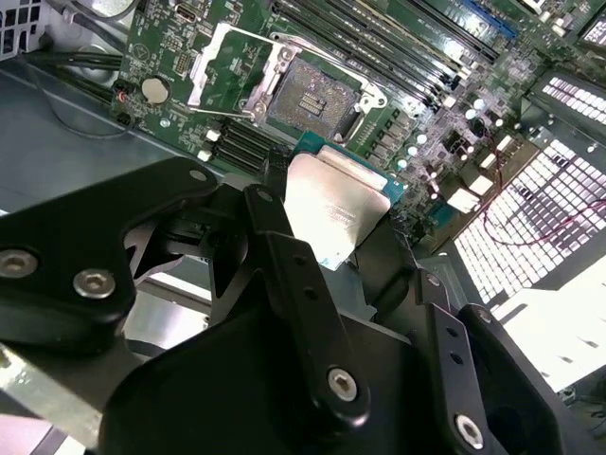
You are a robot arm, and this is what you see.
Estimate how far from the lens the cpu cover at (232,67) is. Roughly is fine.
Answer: About 29 cm.
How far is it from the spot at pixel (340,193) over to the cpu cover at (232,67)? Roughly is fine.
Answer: About 19 cm.
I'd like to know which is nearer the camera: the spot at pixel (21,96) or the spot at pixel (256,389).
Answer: The spot at pixel (256,389).
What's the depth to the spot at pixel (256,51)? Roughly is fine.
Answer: About 28 cm.
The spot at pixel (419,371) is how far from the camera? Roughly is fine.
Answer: About 8 cm.
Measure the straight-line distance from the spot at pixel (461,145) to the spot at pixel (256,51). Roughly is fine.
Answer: About 18 cm.
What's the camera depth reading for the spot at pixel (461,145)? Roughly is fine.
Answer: About 31 cm.
